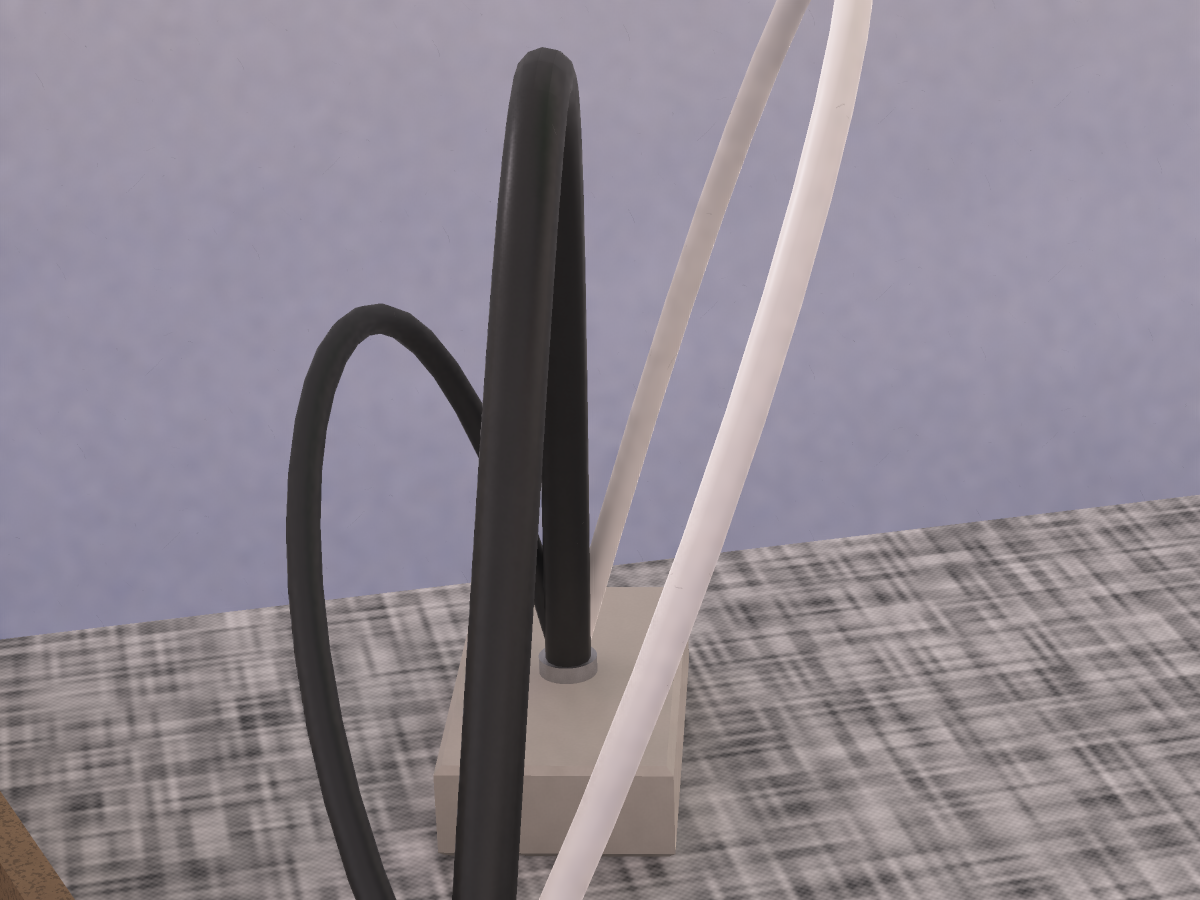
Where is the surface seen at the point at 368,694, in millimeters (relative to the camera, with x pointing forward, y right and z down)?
(845, -72, 76)

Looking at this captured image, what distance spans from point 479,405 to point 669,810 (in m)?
0.12

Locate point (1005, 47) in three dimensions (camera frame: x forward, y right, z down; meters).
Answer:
(1.180, 0.175, -0.174)

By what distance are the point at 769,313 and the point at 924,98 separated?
68.2 cm

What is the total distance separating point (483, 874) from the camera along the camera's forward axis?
0.54m

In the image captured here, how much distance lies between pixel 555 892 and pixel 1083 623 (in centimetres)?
38.5

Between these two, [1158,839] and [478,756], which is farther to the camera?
[1158,839]

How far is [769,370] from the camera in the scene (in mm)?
517

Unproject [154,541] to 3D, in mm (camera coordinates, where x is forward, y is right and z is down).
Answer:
(1180, -193, 40)

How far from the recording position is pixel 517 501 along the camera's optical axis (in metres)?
0.55

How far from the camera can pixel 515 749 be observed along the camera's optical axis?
0.54 metres

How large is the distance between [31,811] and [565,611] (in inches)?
6.48

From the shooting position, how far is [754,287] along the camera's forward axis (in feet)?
3.93

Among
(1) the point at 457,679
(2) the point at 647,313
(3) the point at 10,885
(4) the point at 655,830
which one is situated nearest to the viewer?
(3) the point at 10,885

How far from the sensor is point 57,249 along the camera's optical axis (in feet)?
3.68

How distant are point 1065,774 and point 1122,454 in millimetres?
503

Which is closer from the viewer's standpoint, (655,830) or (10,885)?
(10,885)

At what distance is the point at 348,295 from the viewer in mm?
1158

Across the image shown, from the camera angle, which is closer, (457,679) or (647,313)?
(457,679)

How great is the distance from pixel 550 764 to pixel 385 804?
0.06 meters

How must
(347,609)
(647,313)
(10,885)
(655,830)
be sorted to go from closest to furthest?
1. (10,885)
2. (655,830)
3. (347,609)
4. (647,313)

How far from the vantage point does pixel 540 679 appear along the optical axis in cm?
78.9

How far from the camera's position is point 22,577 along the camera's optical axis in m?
1.17
